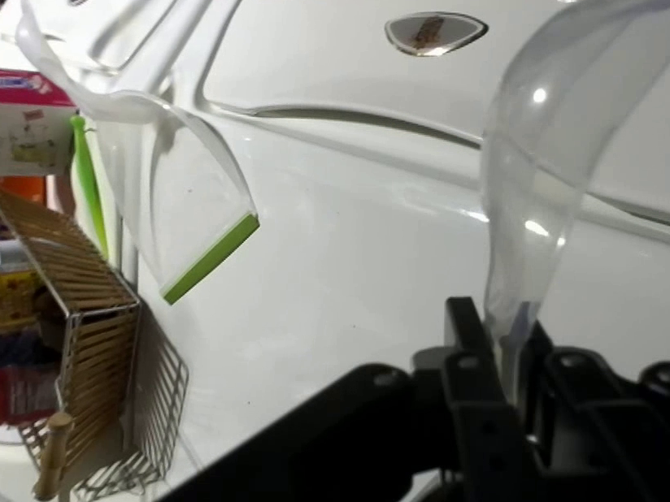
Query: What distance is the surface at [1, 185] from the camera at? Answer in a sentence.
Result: The distance between the lens and the surface at [1, 185] is 0.836 m.
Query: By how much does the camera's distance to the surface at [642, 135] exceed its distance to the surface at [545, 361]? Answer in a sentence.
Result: The extra depth of the surface at [642, 135] over the surface at [545, 361] is 0.164 m.
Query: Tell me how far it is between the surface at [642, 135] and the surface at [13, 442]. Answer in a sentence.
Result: Measured in 3D, the distance from the surface at [642, 135] to the surface at [13, 442] is 0.806 m.
